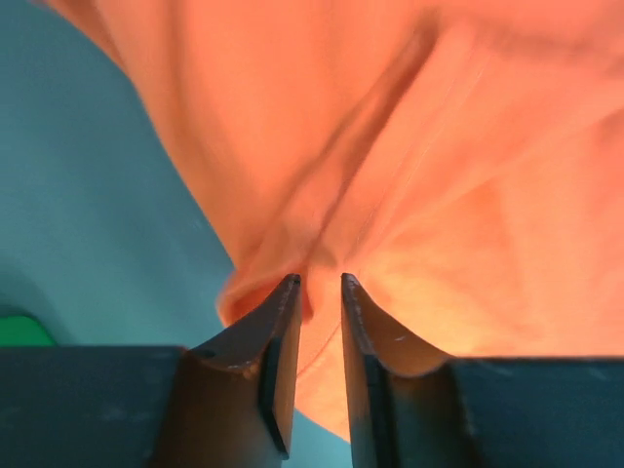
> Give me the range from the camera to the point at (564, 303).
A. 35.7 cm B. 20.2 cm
B. 20.2 cm
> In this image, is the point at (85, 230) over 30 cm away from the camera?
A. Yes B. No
B. No
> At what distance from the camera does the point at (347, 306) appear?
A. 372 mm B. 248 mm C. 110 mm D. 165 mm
C. 110 mm
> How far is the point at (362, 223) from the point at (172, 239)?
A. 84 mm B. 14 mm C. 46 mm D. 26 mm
A. 84 mm
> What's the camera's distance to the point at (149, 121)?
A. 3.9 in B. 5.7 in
B. 5.7 in
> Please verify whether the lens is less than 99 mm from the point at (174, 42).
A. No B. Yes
A. No
